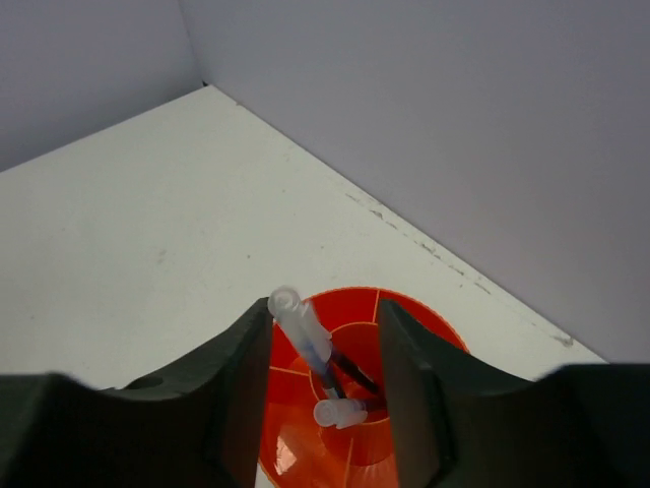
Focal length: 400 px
I need to move sideways to line up with the holder @ (428, 314), and the move is 3 inches right.
In the gripper's forward direction, the gap from the tips to the holder @ (428, 314) measures 3 inches.
